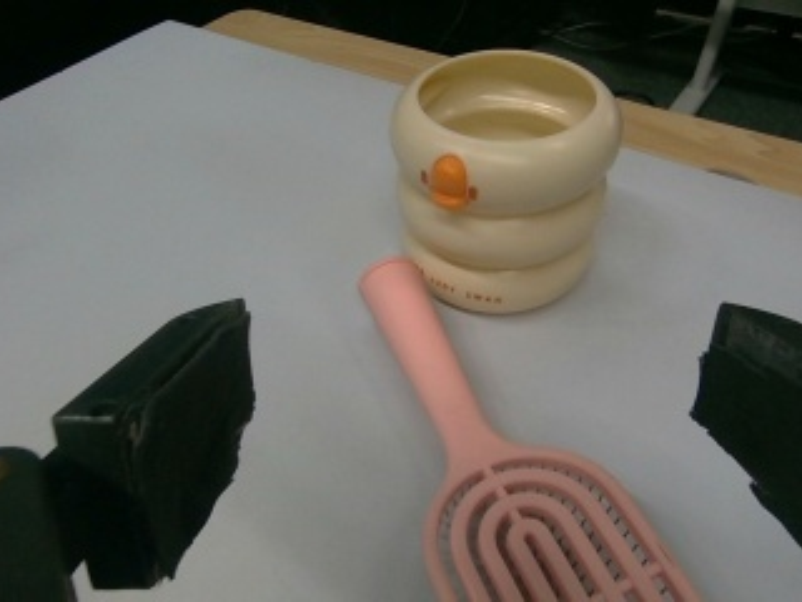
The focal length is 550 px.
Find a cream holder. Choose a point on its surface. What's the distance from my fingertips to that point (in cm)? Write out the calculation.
Where the fingertips would meet: at (463, 332), depth ≈ 11.2 cm
Cream holder: at (507, 176), depth ≈ 22.0 cm
Forward = object depth - fingertip depth = 22.0 - 11.2 = 10.8 cm
Right of the fingertips ≈ 2.6 cm
Down from the fingertips ≈ -5.6 cm
Distance = √(forward² + right² + down²) = √(10.8² + 2.6² + (-5.6)²) = 12.4 cm
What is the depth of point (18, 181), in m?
0.38
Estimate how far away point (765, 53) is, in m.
1.71
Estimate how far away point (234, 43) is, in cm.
51.5
